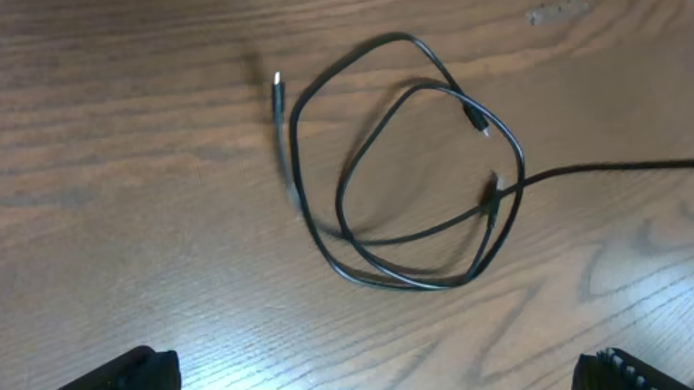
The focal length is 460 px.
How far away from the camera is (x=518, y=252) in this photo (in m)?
0.387

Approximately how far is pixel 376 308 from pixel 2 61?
27.3cm

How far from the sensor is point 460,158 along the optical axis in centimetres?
37.2

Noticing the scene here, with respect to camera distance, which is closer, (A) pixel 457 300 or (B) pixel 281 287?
(B) pixel 281 287

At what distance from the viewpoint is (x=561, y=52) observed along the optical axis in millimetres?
420

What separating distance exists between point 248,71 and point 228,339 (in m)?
0.177

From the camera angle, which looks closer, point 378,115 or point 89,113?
point 89,113

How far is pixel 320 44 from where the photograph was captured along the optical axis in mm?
335

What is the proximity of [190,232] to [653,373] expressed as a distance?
26.8cm

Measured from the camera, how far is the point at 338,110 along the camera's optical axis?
1.105 ft

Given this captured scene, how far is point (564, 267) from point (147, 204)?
0.346 m

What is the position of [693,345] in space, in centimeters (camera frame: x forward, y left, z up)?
(46.5, -37.7, -16.4)

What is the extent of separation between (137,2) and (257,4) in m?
0.074

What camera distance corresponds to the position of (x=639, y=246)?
443mm

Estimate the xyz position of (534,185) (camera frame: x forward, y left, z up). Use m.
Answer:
(0.398, -0.167, 0.008)

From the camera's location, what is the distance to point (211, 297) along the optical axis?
0.297 metres

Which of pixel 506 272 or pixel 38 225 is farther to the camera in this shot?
pixel 506 272

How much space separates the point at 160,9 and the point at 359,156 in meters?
0.159

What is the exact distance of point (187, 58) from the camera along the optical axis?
0.303 m

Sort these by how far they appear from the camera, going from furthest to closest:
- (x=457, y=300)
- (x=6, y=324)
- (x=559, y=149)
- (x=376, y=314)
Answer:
(x=559, y=149), (x=457, y=300), (x=376, y=314), (x=6, y=324)

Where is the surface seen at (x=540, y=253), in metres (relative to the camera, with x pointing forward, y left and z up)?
(0.396, -0.172, -0.052)

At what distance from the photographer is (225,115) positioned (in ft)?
1.013

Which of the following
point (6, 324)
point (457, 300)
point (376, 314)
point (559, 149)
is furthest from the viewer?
point (559, 149)
